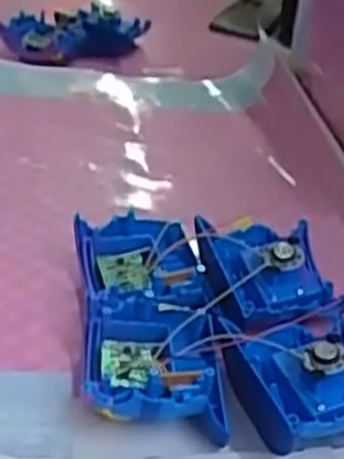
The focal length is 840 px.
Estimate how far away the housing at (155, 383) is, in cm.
47.2
